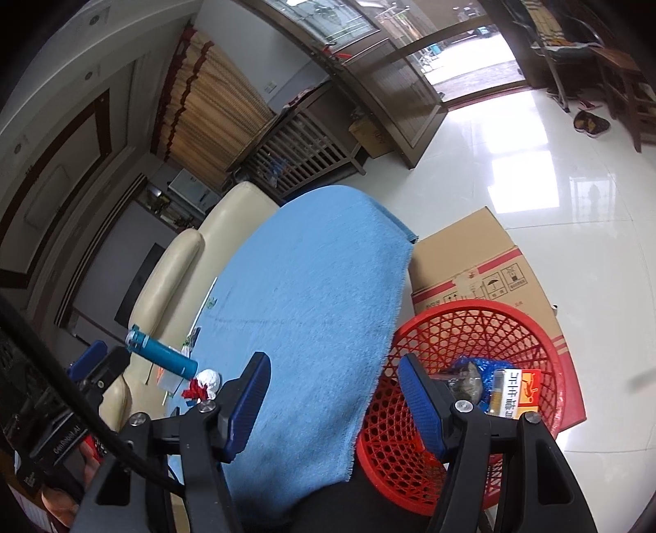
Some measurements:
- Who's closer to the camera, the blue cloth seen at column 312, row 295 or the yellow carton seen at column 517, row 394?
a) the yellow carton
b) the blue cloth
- a) the yellow carton
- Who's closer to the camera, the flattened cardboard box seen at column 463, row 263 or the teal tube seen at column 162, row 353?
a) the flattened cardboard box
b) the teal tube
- a) the flattened cardboard box
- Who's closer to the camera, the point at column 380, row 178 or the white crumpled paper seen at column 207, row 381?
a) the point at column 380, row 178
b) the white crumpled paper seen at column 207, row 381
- b) the white crumpled paper seen at column 207, row 381
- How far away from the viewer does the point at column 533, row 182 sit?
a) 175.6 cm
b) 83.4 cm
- b) 83.4 cm
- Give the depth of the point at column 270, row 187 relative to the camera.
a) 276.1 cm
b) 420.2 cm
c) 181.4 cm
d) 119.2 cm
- a) 276.1 cm
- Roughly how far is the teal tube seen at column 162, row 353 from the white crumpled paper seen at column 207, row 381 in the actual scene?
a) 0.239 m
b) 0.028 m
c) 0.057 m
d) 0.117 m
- a) 0.239 m
